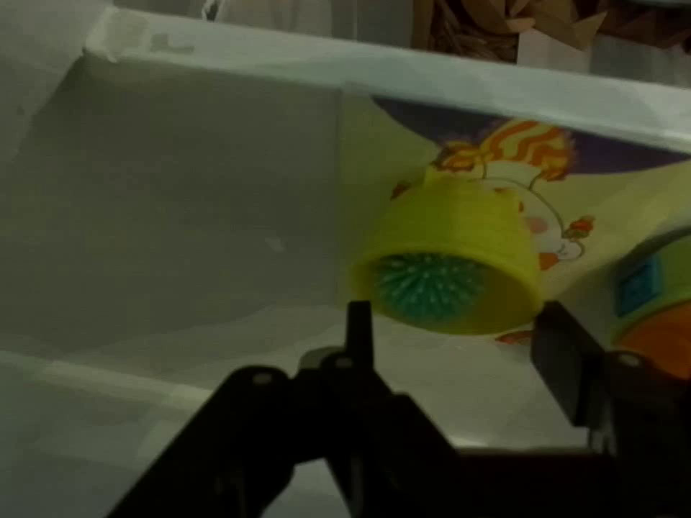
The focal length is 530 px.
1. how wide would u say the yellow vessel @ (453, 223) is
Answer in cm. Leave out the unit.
5.2
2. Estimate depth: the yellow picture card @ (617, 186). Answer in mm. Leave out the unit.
153
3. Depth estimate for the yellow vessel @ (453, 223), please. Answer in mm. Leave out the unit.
149
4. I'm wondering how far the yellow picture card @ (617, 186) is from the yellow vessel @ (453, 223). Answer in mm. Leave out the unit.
49
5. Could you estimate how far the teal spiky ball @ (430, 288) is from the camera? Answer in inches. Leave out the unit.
6.6
